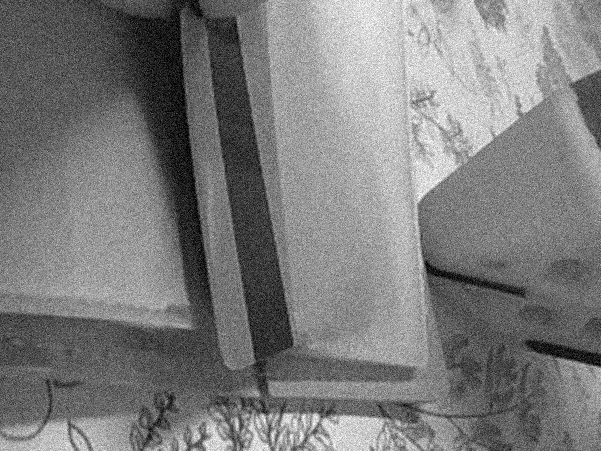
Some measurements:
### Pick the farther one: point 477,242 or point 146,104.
Point 477,242.

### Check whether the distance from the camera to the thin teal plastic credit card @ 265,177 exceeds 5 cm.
Yep.

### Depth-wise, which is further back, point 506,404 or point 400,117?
Point 506,404.

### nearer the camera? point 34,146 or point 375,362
Point 34,146.

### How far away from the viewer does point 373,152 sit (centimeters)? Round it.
About 15 cm.

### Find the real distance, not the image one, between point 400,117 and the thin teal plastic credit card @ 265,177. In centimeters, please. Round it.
About 7 cm.

